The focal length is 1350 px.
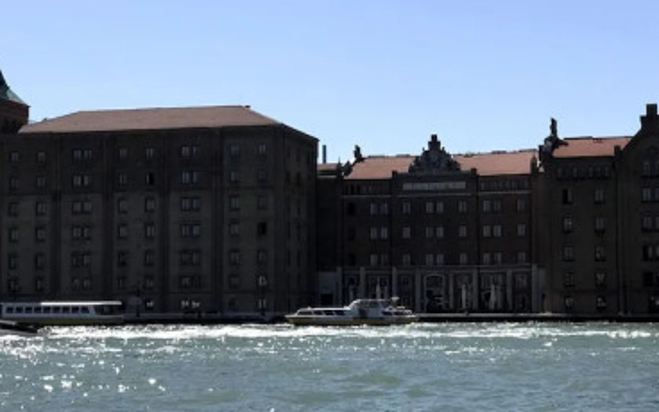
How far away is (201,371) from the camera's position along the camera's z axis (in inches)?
2590

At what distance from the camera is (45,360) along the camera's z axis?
79.5 meters

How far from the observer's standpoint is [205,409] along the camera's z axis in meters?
45.6

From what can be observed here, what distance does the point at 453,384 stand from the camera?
55.9 metres

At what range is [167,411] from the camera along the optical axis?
45.0 m

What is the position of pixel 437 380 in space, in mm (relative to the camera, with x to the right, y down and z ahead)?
(4672, 7530, 58110)

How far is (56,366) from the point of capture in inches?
2886

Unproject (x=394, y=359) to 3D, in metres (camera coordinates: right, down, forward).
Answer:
(3.67, 8.60, 75.75)

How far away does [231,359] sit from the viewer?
7715cm

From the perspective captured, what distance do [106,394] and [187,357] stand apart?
27.6 metres

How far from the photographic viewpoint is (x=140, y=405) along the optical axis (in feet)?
154

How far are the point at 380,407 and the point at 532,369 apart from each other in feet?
67.4

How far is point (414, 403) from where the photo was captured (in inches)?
1846

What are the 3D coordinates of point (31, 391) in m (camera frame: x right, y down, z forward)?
(-12.03, 7.48, 54.66)
